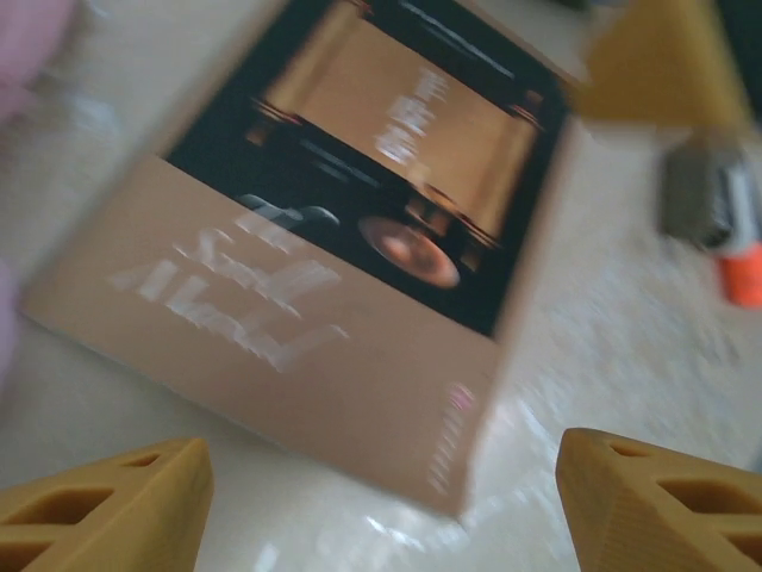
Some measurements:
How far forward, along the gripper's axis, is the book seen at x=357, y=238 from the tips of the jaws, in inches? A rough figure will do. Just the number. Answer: 3
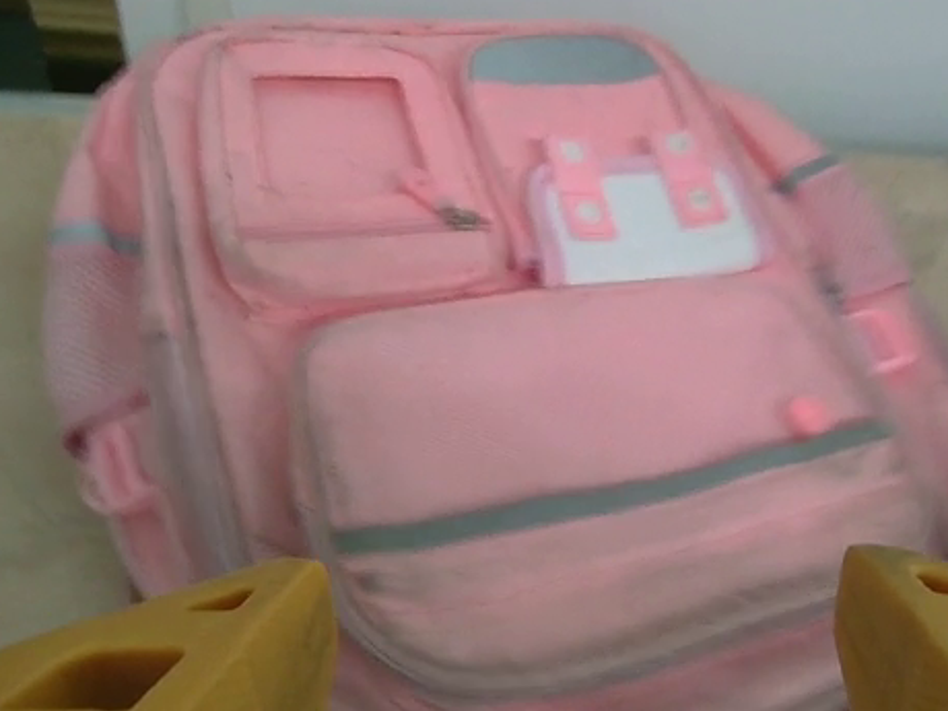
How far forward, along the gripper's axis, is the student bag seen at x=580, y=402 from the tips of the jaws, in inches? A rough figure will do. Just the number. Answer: 7
